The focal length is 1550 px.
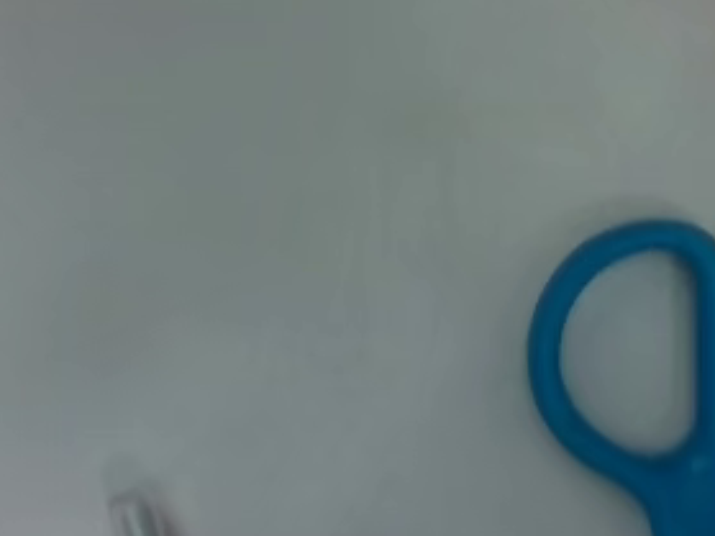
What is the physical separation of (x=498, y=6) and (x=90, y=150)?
58mm

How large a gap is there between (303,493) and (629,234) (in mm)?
54

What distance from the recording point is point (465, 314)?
0.204m

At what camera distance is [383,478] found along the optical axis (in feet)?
0.663

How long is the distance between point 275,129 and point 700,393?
0.216ft

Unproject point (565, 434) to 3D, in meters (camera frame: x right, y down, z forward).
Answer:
(0.026, 0.021, 0.197)

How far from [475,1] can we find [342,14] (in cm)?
1.8

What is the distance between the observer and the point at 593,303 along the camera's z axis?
0.662 ft

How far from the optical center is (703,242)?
0.196m

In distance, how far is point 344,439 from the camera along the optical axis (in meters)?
0.203

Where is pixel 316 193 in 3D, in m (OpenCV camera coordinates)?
(-0.005, -0.010, 0.207)

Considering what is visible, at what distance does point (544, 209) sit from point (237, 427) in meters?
0.050

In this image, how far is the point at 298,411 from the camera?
0.204m

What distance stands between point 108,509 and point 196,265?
0.110ft

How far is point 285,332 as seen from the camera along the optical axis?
8.09 inches

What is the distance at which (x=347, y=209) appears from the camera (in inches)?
8.13

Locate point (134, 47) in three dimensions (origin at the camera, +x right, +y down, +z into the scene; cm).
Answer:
(-3.0, -3.0, 21.1)

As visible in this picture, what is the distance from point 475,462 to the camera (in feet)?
0.660
